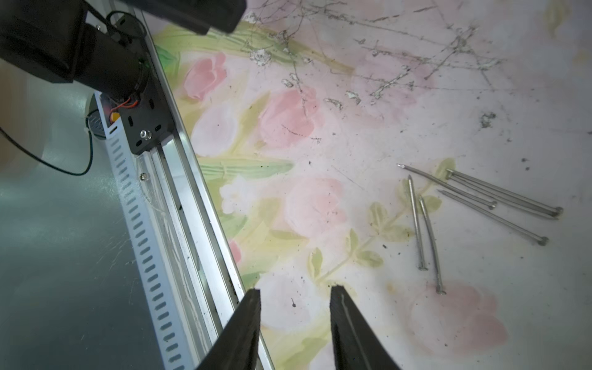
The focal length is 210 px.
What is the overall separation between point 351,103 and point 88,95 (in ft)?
1.285

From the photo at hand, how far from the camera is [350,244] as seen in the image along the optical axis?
7.64 inches

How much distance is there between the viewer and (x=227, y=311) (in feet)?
0.737

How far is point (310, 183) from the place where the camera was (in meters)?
0.211

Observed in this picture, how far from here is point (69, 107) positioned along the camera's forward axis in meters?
0.331

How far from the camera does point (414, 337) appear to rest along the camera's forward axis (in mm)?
173

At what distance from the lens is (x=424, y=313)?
17.2 centimetres

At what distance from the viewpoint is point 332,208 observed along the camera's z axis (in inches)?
7.96

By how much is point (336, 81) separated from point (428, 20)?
94 mm

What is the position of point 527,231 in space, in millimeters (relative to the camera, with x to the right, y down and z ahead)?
(175, 36, 155)

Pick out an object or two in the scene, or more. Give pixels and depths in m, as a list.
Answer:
- desk (319,153): 0.211 m

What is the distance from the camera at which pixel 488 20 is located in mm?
177

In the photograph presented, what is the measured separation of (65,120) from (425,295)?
1.752 feet

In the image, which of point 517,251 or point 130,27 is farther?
point 130,27

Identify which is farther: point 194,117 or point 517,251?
point 194,117

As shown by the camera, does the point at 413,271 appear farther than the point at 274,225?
No

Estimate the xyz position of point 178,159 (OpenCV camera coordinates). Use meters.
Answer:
(-0.146, -0.025, 0.264)

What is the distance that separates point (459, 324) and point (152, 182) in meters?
0.348
